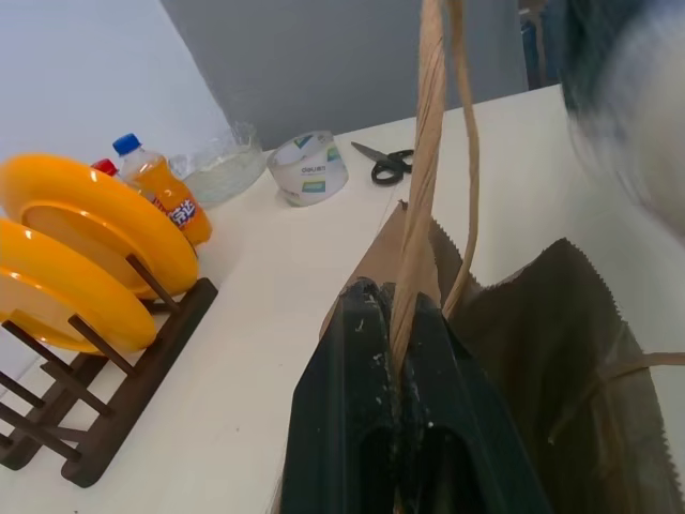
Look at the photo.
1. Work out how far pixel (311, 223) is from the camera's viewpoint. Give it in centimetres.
around 48.7 centimetres
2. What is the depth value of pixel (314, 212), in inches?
around 19.8 inches
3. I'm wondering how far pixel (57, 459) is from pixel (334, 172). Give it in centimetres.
around 39.2 centimetres
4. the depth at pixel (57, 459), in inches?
around 13.8 inches
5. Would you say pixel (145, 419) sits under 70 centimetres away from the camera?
yes
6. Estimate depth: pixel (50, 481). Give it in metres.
around 0.335 metres
